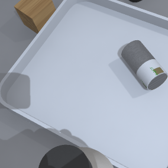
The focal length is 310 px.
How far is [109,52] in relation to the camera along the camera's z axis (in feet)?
1.195

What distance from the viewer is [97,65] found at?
359mm

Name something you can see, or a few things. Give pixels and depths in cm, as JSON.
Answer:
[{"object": "block", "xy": [35, 10], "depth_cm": 37.7}, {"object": "battery", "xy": [144, 65], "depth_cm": 31.7}, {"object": "tray", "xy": [109, 94], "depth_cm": 33.8}]

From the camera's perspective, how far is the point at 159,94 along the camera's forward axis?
325mm

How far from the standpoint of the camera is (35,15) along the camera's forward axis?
1.225 feet

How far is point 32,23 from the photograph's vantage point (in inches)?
15.16

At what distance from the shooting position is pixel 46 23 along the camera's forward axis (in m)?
0.384

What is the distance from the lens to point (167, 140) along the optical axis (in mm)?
300
